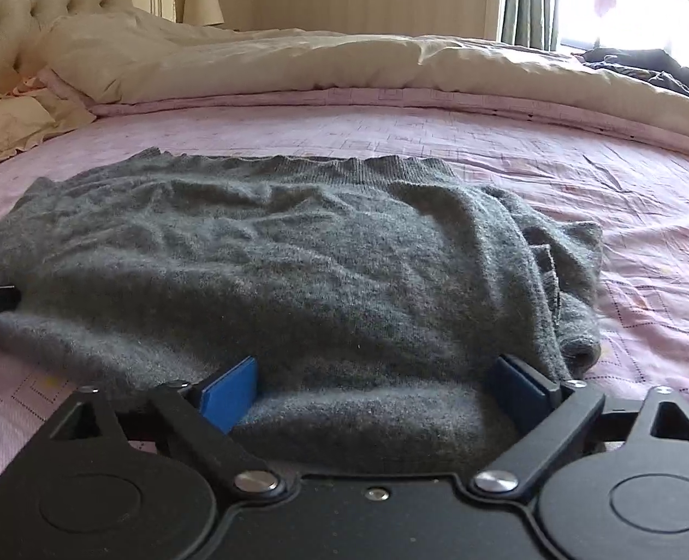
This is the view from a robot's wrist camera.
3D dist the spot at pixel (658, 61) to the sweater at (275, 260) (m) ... 1.111
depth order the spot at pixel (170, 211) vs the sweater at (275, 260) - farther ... spot at pixel (170, 211)
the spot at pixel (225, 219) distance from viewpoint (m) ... 0.219
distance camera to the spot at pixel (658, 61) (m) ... 0.692
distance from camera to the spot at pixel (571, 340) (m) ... 0.129
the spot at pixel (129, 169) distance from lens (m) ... 0.319
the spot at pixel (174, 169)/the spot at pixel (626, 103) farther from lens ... spot at pixel (626, 103)
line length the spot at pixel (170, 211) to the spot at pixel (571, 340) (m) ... 0.223
